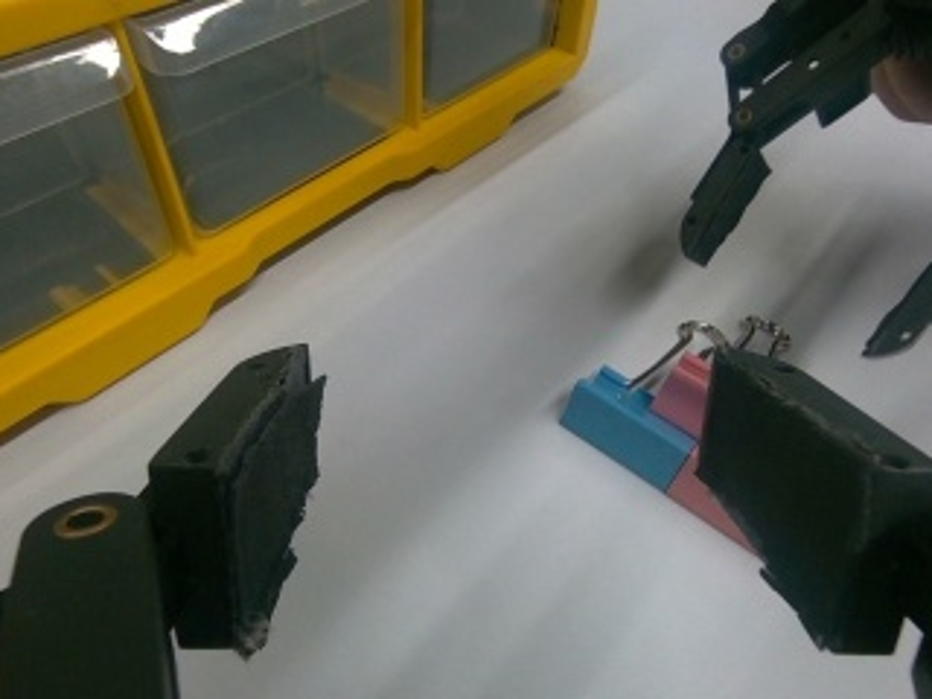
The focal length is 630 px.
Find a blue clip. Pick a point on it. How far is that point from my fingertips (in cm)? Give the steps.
Where the fingertips would meet: pixel (511, 385), depth ≈ 11.2 cm
Blue clip: pixel (610, 417), depth ≈ 20.6 cm
Ahead = object depth − fingertip depth = 20.6 − 11.2 = 9.4 cm
Right of the fingertips ≈ 4.1 cm
Down from the fingertips ≈ 1.6 cm
Distance = √(ahead² + right² + down²) = √(9.4² + 4.1² + 1.6²) = 10.4 cm
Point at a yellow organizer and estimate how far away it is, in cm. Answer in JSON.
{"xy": [100, 147], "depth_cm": 18.6}
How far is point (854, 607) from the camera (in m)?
0.070
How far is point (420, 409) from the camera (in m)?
0.222
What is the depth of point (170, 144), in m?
0.201
